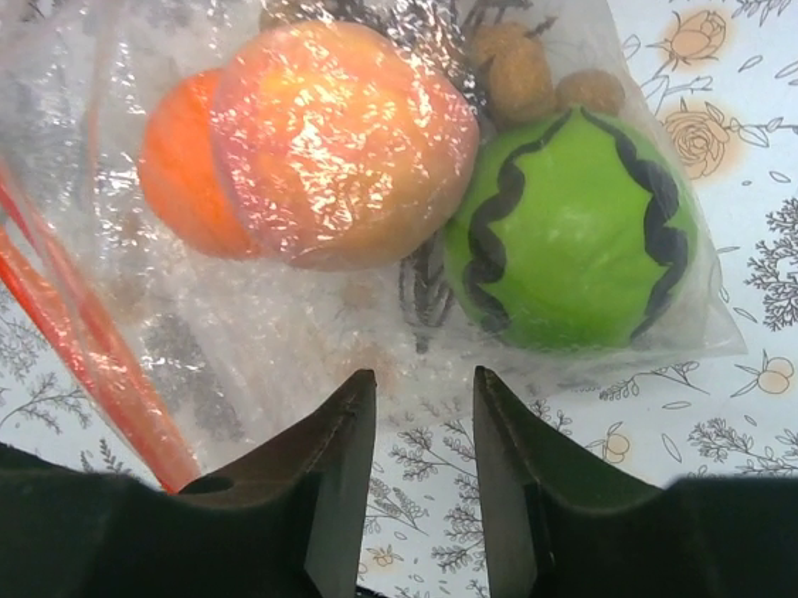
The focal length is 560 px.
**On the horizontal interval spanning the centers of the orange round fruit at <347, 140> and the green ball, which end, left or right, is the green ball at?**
Right

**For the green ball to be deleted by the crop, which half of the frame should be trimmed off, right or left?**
Right

